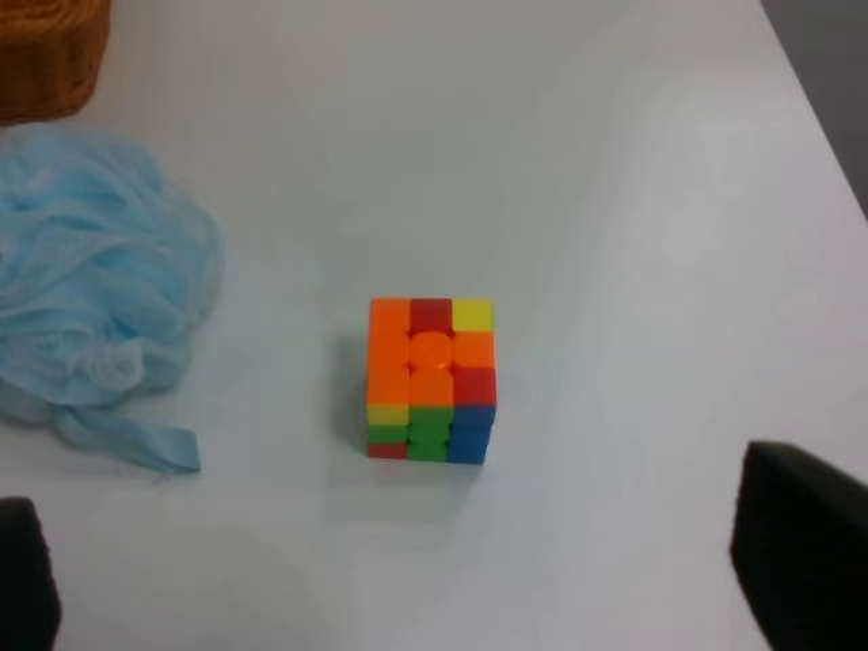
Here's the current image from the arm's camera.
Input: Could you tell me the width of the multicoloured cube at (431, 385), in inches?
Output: 1.8 inches
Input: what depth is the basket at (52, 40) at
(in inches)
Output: 14.7 inches
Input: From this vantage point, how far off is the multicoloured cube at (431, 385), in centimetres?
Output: 29.8 centimetres
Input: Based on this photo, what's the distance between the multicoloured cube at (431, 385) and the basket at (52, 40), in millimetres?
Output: 238 millimetres
